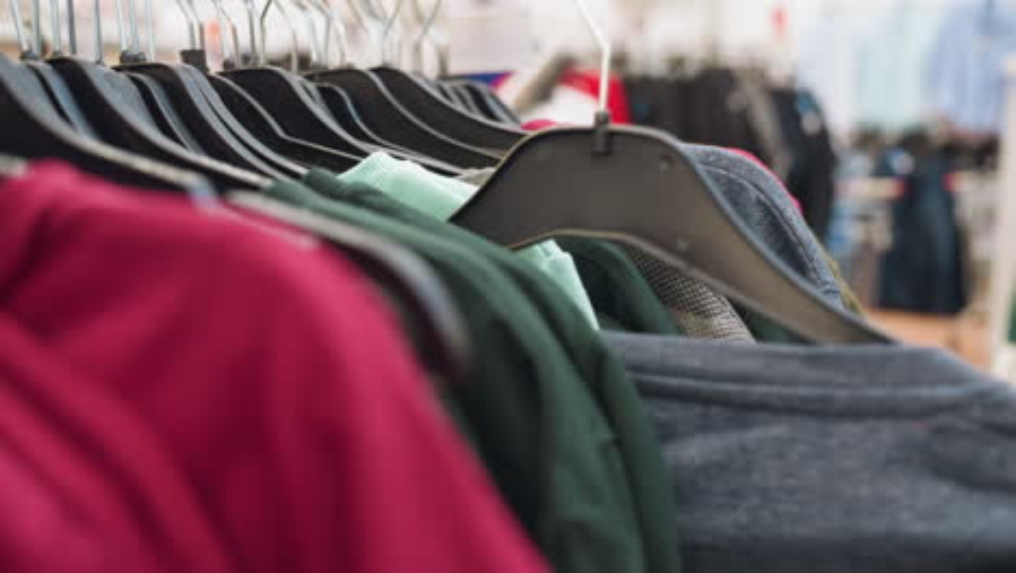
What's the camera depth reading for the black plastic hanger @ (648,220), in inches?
36.1 inches

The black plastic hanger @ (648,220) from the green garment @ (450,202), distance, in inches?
6.1 inches

